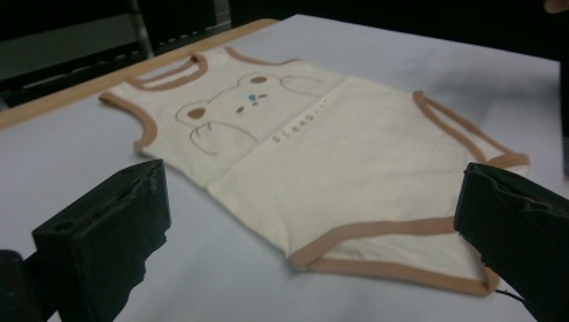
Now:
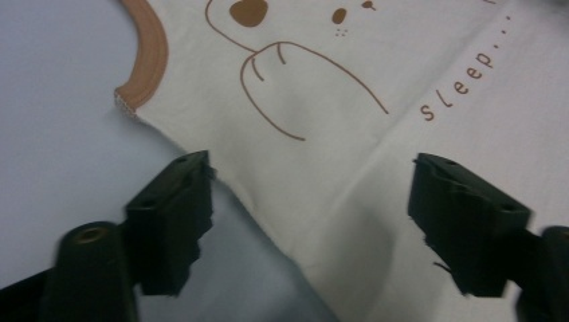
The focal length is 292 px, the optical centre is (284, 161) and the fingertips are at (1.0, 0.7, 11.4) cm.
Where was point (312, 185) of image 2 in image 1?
[217, 168]
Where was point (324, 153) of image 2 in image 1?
[224, 157]
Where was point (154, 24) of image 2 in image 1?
[151, 122]
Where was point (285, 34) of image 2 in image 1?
[212, 119]
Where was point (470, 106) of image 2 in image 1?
[298, 135]
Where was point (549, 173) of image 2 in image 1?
[331, 153]
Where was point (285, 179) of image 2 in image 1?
[206, 167]
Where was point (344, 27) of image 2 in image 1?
[241, 113]
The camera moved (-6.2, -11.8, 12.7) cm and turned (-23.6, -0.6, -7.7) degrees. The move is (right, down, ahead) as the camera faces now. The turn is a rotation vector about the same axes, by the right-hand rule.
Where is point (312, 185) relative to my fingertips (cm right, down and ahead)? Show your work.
Match in image 1: (217, 168)
Lens distortion: small
With the camera's turn undone = (217, 168) rotated by (23.6, 0.6, 7.7) degrees = (223, 32)
Disparity in y = 32 - 185 = -153 px
Pixels from centre = 32 - 161 = -129 px
Depth = (focal length × move down - pixels from centre × move ahead) / disparity = (292 × (-11.8) - (-129) × 12.7) / (-153) = (-3445.6 - (-1638.3)) / (-153) = -1807.3 / (-153) = 11.8 cm
Right of the camera = (x - centre x) × depth / focal length = (312 - 284) × 11.8 / 292 = 1.1 cm
Down from the camera = (y - centre y) × depth / focal length = (185 - 161) × 11.8 / 292 = 1.0 cm
Offset = (right, down, depth) - fingertips = (1.1, 1.0, 11.8) - (1.0, 0.7, 11.4) = (0.1, 0.3, 0.4) cm
Between the fingers? yes
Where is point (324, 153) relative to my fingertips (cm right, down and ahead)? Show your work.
Match in image 1: (224, 157)
Lens distortion: small
With the camera's turn undone = (224, 157) rotated by (23.6, 0.6, 7.7) degrees = (231, 20)
Disparity in y = 20 - 153 = -133 px
Pixels from centre = 20 - 161 = -141 px
Depth = (focal length × move down - pixels from centre × move ahead) / disparity = (292 × (-11.8) - (-141) × 12.7) / (-133) = (-3445.6 - (-1790.7)) / (-133) = -1654.9 / (-133) = 12.4 cm
Right of the camera = (x - centre x) × depth / focal length = (324 - 284) × 12.4 / 292 = 1.7 cm
Down from the camera = (y - centre y) × depth / focal length = (153 - 161) × 12.4 / 292 = -0.3 cm
Offset = (right, down, depth) - fingertips = (1.7, -0.3, 12.4) - (1.0, 0.7, 11.4) = (0.7, -1.0, 1.0) cm
Between the fingers? maybe
